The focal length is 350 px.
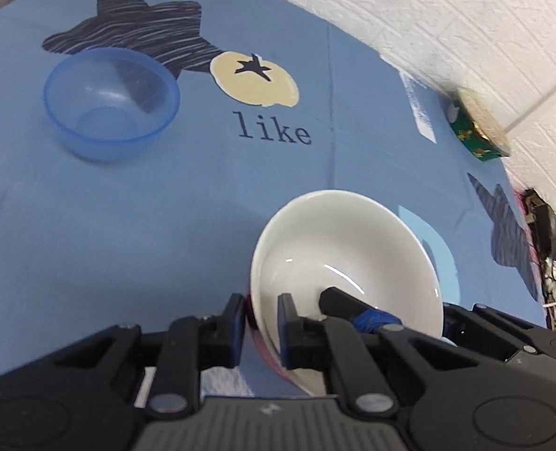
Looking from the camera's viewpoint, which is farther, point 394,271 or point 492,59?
point 492,59

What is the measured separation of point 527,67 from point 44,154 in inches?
31.69

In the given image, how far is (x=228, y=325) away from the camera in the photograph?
0.106 meters

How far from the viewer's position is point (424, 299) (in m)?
0.176

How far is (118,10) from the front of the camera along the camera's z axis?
0.316 m

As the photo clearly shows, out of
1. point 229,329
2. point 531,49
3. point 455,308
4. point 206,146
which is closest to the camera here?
point 229,329

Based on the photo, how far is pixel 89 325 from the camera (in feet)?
0.595

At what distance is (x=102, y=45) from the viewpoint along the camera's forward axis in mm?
285

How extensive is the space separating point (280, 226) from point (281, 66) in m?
0.306

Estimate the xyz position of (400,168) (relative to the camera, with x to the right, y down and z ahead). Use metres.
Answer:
(0.151, -0.069, 0.409)

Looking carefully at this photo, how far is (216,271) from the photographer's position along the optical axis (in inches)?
9.39

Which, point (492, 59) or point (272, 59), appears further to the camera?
point (492, 59)

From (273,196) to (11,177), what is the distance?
0.686ft

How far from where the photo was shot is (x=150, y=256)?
0.724 ft

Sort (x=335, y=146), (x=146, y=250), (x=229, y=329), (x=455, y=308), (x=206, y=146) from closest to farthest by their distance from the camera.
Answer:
1. (x=229, y=329)
2. (x=455, y=308)
3. (x=146, y=250)
4. (x=206, y=146)
5. (x=335, y=146)

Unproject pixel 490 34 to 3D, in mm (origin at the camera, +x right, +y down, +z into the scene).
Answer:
(403, -358, 500)

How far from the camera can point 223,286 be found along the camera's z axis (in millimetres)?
236

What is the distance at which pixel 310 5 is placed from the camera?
529mm

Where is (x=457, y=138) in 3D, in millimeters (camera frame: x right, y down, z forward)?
(324, -155, 561)

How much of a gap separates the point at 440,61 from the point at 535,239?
52.4cm

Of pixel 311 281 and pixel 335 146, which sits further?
pixel 335 146

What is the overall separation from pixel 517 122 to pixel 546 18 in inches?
10.66

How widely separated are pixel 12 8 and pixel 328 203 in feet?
1.325
